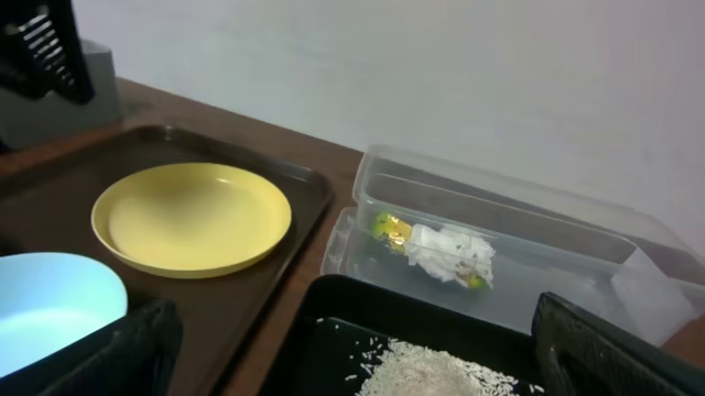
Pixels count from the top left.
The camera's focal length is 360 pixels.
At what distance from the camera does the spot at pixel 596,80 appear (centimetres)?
Somewhere near 48.8 centimeters.

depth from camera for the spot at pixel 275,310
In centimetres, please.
The spot at pixel 275,310 sits about 29.8 centimeters away.

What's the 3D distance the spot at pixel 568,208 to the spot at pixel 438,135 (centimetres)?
My estimate is 24.0 centimeters.

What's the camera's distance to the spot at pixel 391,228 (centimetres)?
I'd estimate 37.6 centimeters.

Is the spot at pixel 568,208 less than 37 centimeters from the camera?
no

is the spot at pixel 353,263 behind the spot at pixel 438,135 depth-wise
no

